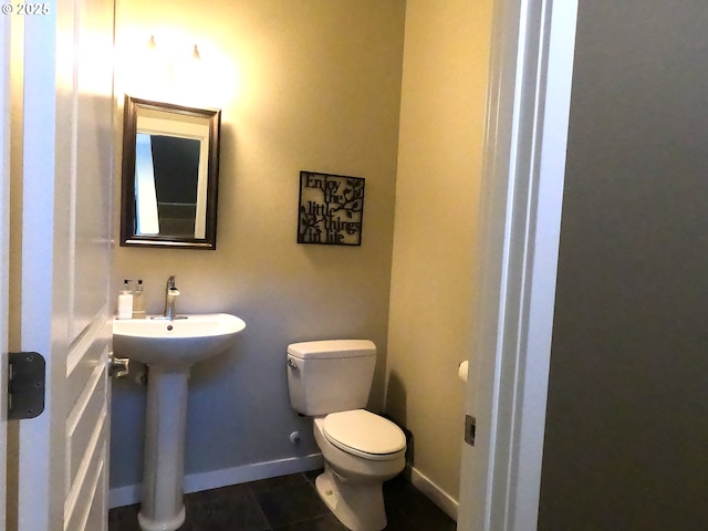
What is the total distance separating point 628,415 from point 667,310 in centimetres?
22

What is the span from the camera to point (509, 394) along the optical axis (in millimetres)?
774

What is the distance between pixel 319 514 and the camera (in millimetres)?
2082

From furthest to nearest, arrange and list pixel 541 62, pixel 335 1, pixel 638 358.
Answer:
1. pixel 335 1
2. pixel 638 358
3. pixel 541 62

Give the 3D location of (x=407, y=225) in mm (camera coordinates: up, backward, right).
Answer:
(223, -2502, 297)

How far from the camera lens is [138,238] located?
1979 mm

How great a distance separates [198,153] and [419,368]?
1526 millimetres

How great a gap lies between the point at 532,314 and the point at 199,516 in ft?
6.24

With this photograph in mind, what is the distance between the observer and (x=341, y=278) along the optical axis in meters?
2.47

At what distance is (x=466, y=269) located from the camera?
2.05 meters

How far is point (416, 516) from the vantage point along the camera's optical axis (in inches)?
84.0

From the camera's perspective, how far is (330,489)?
2213 millimetres

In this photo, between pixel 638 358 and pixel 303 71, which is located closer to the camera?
pixel 638 358

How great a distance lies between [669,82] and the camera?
86 cm

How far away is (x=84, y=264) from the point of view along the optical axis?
2.66ft

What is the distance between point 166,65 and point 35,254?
5.65ft

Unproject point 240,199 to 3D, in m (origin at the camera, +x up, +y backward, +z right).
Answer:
(0.32, -2.19, -0.55)

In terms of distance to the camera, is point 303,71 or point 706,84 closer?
point 706,84

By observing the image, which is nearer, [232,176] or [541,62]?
[541,62]

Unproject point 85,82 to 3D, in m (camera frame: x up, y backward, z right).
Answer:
(0.32, -0.79, -0.47)

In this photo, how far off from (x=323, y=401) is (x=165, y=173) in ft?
4.28

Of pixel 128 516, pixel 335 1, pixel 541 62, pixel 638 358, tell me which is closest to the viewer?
pixel 541 62

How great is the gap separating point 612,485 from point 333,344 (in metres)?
1.55
